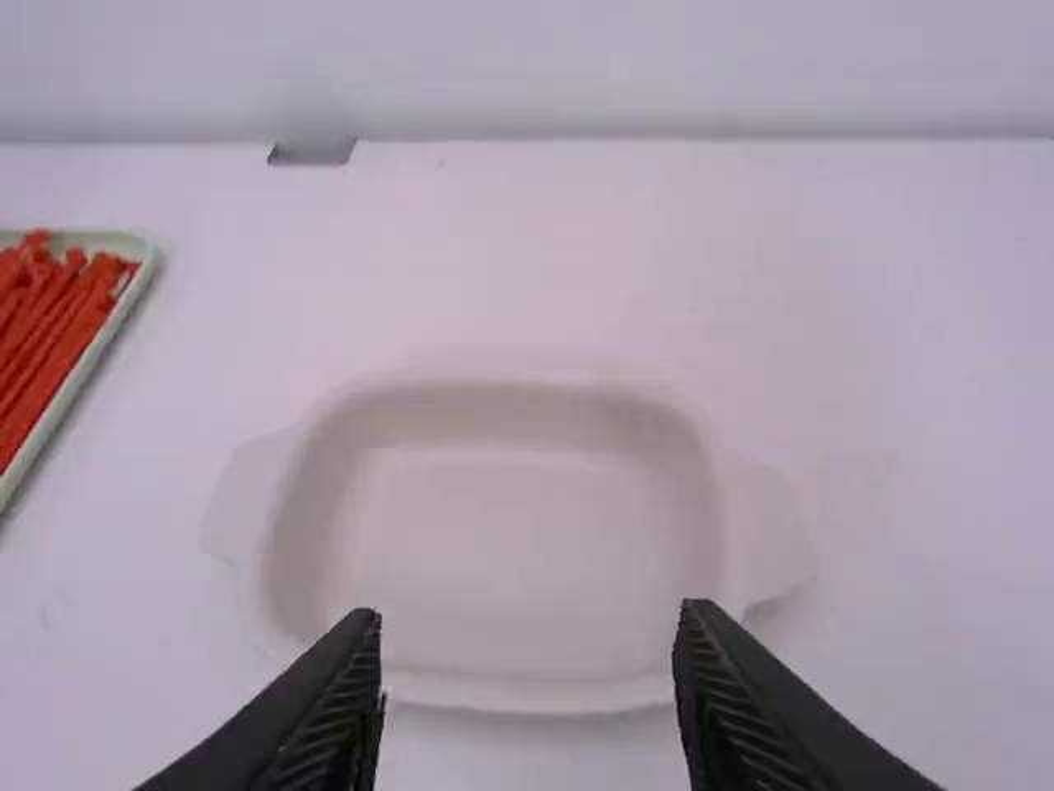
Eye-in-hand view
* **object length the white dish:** 254 millimeters.
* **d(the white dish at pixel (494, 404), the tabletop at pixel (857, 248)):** 258 millimeters.
